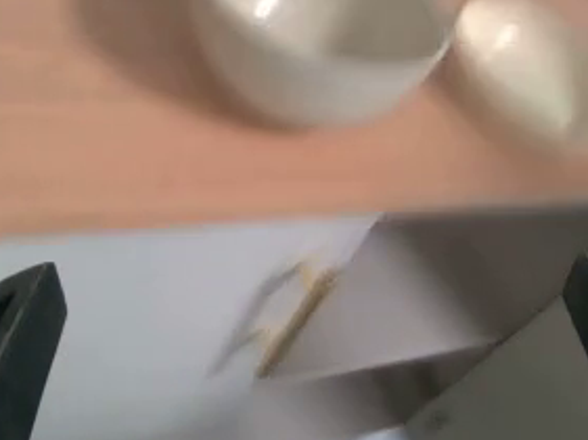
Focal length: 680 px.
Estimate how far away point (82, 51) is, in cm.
34.7
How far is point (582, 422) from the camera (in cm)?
79.0
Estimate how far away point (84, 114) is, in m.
0.320
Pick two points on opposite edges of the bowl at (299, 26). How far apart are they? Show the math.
Real size ≈ 13.6 cm
Endpoints: (195, 26), (448, 26)
Apparent size = 448 - 195 = 253 px
